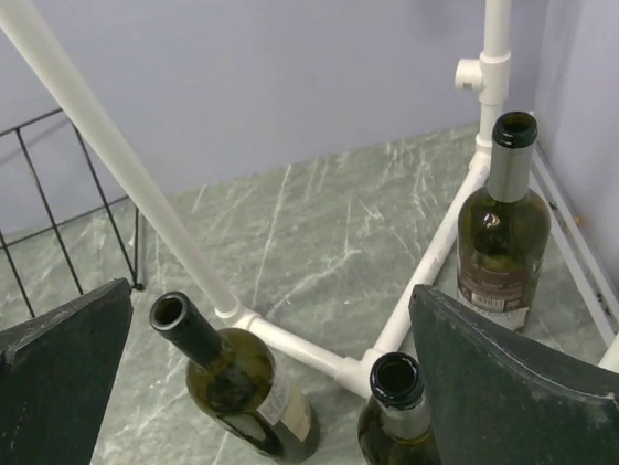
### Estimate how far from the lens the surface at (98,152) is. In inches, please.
14.8 in

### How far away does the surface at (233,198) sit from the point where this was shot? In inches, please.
30.4 in

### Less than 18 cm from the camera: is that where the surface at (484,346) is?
yes

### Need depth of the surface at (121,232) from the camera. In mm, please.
786 mm

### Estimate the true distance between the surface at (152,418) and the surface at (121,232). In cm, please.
33.0 cm

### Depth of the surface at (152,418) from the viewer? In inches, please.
22.9 in

